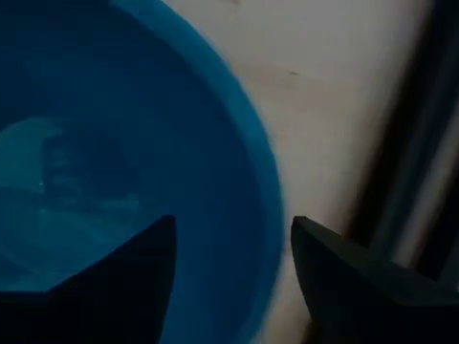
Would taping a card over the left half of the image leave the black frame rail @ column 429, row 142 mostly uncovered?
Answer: yes
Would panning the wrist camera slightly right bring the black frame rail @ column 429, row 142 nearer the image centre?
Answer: yes
